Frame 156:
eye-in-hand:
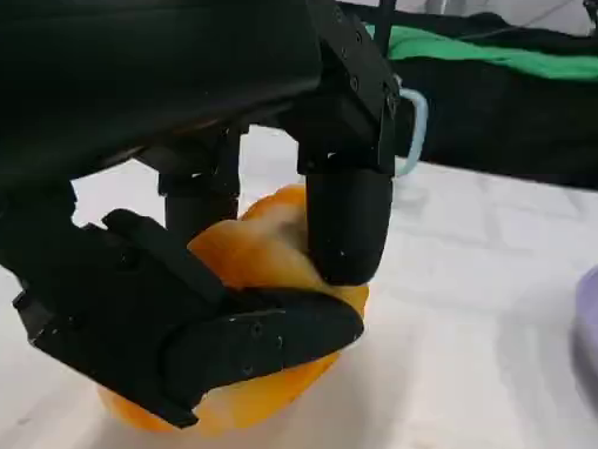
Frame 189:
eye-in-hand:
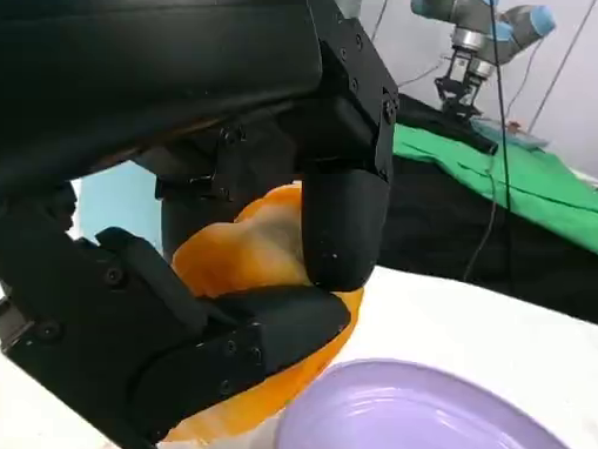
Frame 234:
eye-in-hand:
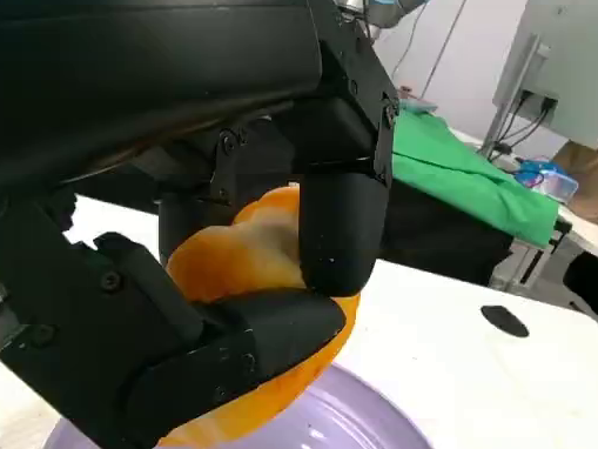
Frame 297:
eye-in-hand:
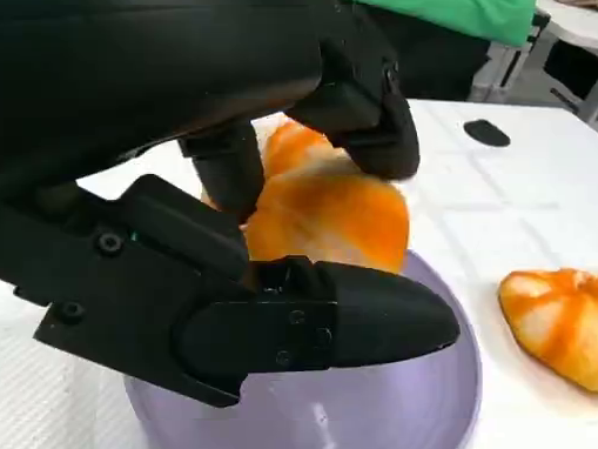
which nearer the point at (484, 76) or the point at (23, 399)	The point at (23, 399)
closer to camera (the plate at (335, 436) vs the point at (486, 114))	The plate at (335, 436)
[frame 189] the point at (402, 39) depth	192 cm
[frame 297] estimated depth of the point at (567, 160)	53 cm
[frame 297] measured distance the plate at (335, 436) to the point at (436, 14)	64 cm
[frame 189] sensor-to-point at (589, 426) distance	35 cm
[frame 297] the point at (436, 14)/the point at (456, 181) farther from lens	The point at (436, 14)
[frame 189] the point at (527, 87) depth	184 cm
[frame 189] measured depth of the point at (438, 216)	69 cm
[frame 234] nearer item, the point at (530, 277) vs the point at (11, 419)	The point at (11, 419)
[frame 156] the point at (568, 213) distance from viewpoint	39 cm
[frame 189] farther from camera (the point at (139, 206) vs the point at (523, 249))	The point at (523, 249)
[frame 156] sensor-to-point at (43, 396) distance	18 cm
